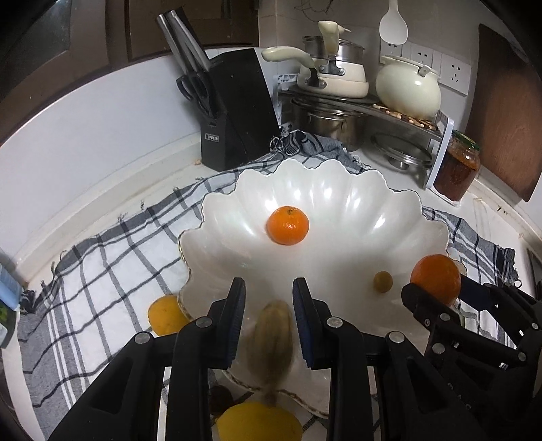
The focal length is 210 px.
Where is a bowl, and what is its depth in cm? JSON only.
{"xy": [356, 190], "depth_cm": 26.8}
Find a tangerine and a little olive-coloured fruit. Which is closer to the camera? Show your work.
Tangerine: at (287, 225), depth ≈ 23.1 cm
Little olive-coloured fruit: at (383, 281), depth ≈ 19.0 cm
Compare the depths: 19.0 < 23.1
Closer to the camera: little olive-coloured fruit
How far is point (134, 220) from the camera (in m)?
0.292
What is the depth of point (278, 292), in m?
0.208
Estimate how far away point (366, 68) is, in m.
0.398
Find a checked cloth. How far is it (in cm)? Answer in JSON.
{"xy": [102, 271], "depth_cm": 22.6}
